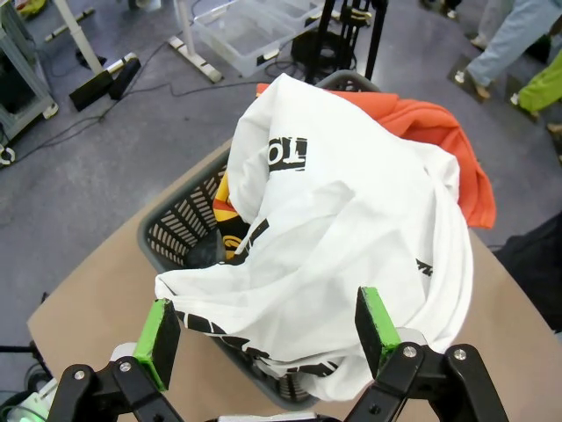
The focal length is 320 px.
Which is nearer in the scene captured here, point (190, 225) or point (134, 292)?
point (190, 225)

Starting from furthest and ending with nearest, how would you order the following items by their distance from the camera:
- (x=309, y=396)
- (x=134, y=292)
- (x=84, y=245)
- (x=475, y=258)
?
(x=84, y=245) → (x=475, y=258) → (x=134, y=292) → (x=309, y=396)

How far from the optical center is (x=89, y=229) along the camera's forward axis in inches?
51.34

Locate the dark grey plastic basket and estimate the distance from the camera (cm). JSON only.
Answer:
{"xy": [179, 229], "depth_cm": 33.9}

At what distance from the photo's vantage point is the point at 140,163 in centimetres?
141.7

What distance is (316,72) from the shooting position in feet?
5.240

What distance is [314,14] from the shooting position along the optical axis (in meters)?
1.655

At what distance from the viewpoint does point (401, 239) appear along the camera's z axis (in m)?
0.201

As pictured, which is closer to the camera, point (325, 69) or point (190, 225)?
point (190, 225)

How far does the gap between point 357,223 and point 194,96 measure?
1.585 metres

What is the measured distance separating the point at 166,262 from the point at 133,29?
2.195 m

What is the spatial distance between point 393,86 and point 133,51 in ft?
5.265

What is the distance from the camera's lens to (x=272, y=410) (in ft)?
1.107

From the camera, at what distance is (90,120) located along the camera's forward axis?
4.943 feet

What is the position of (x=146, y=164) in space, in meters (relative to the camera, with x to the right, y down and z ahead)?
(-0.640, -0.258, 1.416)

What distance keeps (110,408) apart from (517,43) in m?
1.931

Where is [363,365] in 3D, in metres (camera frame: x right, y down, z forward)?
(0.061, 0.107, 0.214)

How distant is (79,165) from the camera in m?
1.410
